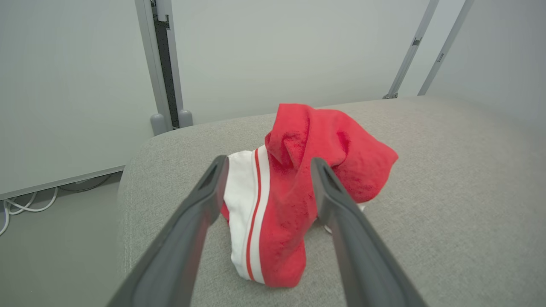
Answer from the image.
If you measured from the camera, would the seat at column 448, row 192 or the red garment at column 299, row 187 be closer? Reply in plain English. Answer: In the comparison between the seat at column 448, row 192 and the red garment at column 299, row 187, the closer to the camera is the red garment.
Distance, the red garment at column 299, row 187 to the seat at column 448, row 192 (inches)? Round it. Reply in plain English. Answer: Measured point to point, the red garment at column 299, row 187 and the seat at column 448, row 192 are 11 in apart.
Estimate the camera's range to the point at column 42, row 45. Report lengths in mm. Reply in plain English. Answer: Along the camera's viewing axis, the point at column 42, row 45 is 410 mm out.
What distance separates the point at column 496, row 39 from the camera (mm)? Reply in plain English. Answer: From where the picture was taken, the point at column 496, row 39 is about 697 mm away.
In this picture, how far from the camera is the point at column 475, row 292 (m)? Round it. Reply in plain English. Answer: The z-distance from the camera to the point at column 475, row 292 is 0.19 m.
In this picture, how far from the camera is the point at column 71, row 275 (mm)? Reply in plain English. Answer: The distance from the camera to the point at column 71, row 275 is 470 mm.
